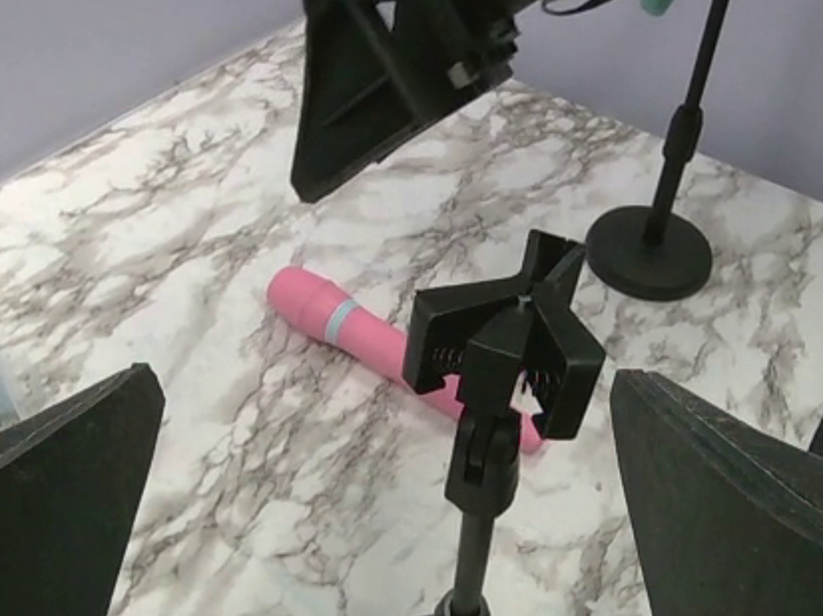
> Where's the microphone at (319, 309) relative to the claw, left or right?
Left, I think.
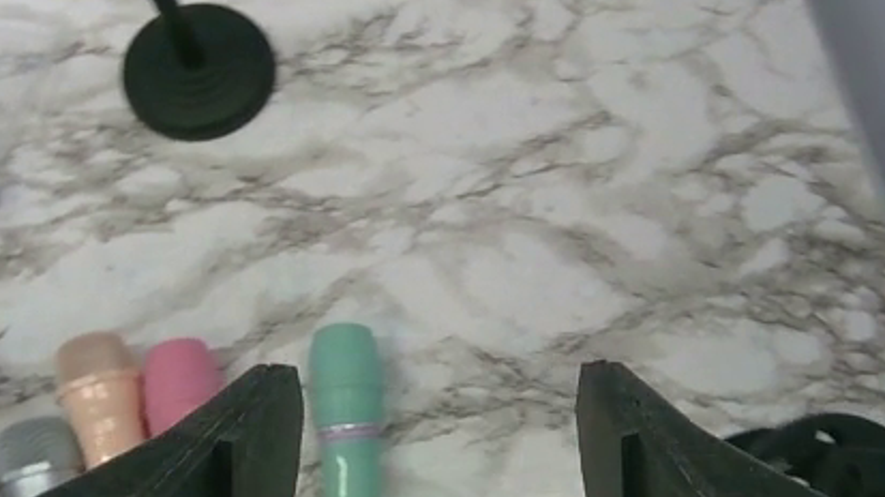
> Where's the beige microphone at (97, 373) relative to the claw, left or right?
Left, I think.
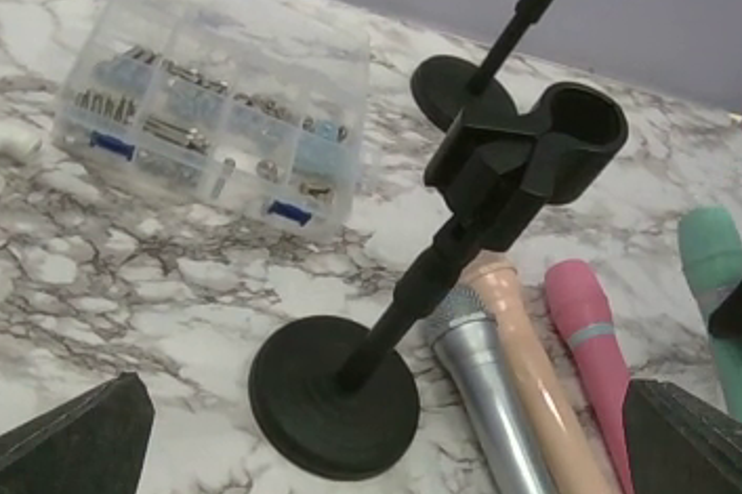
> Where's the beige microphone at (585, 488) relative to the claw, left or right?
Right, I think.
